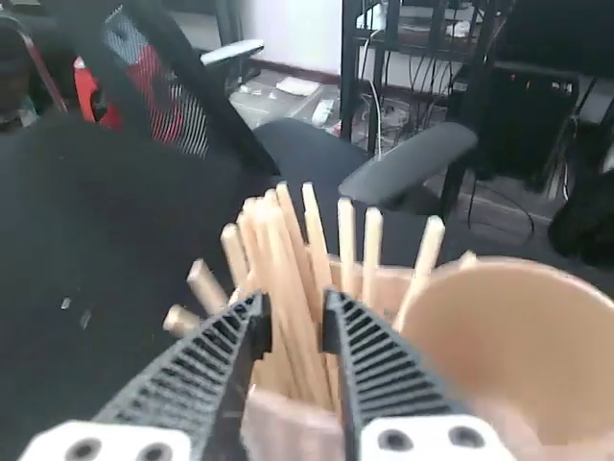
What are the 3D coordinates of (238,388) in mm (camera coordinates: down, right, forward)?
(38, -15, 102)

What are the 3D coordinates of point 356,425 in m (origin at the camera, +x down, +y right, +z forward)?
(0.038, 0.010, 0.082)

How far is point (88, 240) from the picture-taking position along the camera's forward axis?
0.44m

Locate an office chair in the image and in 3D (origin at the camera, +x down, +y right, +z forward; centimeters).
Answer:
[384,163], at (-8.4, 11.4, 60.2)

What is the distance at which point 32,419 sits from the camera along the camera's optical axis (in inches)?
11.93

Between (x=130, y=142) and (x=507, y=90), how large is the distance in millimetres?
1343

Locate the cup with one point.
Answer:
(507, 335)

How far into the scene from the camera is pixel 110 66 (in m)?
0.52

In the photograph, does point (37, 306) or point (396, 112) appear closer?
point (37, 306)

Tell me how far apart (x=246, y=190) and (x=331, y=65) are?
1763 mm

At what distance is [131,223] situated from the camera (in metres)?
0.46

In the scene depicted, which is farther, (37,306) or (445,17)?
(445,17)

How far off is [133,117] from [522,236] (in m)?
1.23

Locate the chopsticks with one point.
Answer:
[287,260]

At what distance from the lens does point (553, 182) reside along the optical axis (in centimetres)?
156.7

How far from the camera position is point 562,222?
51.34 inches

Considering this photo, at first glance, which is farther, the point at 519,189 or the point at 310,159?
the point at 519,189

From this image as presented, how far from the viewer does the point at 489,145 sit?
1629 millimetres

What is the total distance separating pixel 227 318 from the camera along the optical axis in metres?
0.12
